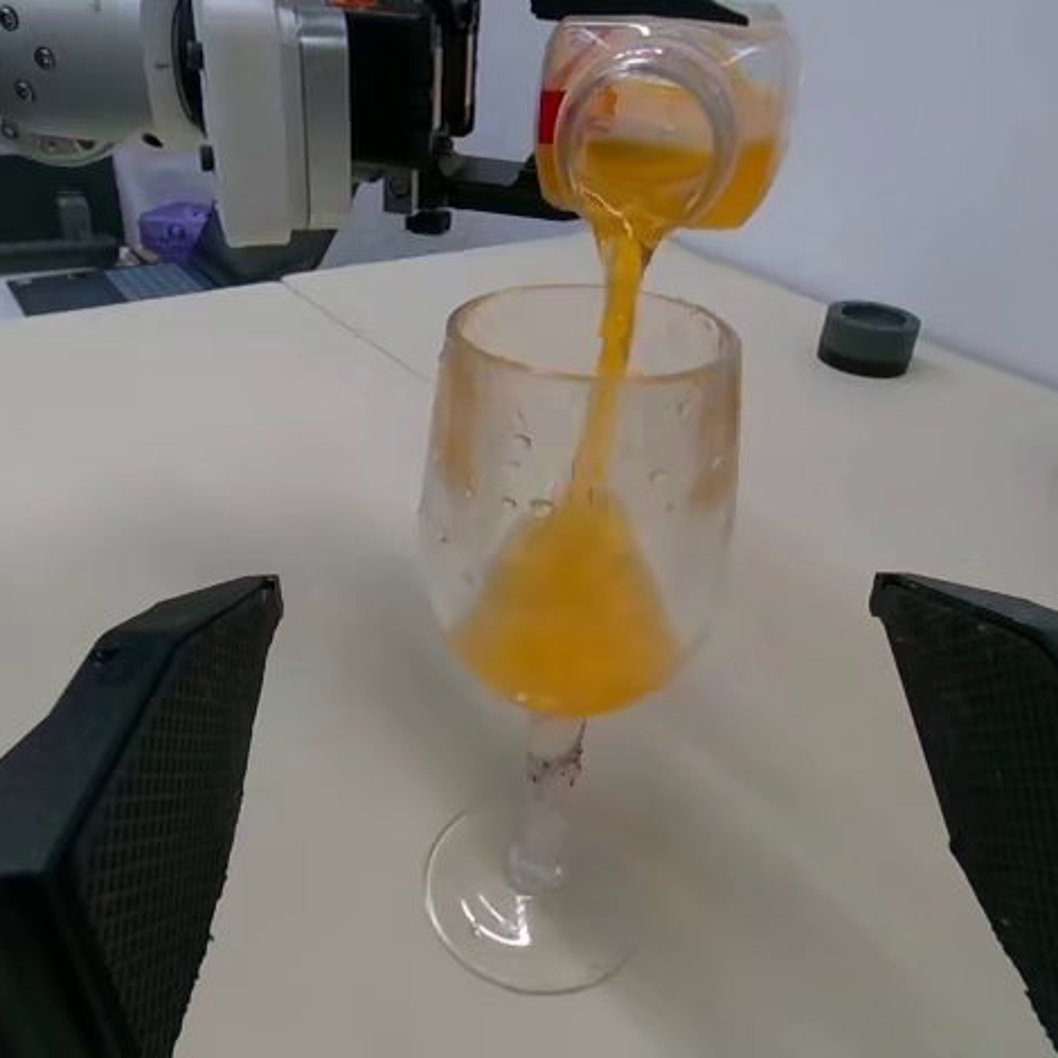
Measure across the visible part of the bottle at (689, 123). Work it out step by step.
True size ≈ 5.7 cm
Opposite edges: (537, 133), (788, 117)
Size in the image = √((788 - 537)² + (133 - 117)²) = 252 px
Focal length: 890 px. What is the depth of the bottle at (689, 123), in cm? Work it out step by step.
Depth = focal length × true size / size in the image = 890 × 5.7 / 252 = 20.1 cm
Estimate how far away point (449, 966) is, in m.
0.25
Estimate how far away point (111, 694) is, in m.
0.07
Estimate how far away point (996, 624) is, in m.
0.08
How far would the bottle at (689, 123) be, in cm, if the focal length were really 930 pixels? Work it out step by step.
Depth = focal length × true size / size in the image = 930 × 5.7 / 252 = 21.0 cm
